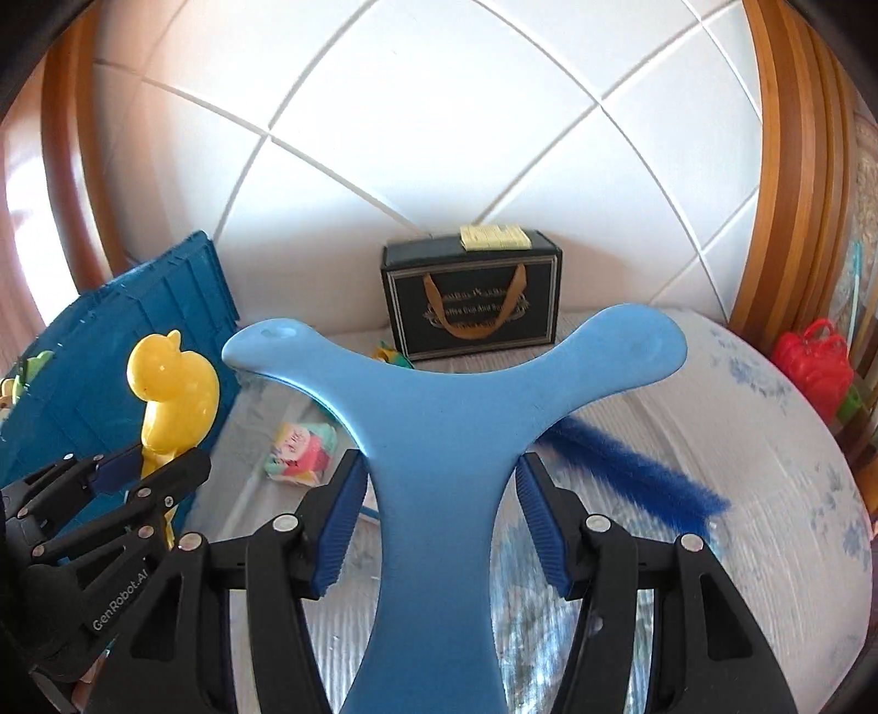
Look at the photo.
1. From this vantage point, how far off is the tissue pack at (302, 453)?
15.6in
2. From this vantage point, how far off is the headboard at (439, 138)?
18.8in
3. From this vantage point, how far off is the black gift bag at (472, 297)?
20.3in
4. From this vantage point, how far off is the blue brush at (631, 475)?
13.7in
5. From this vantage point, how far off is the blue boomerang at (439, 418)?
4.8in
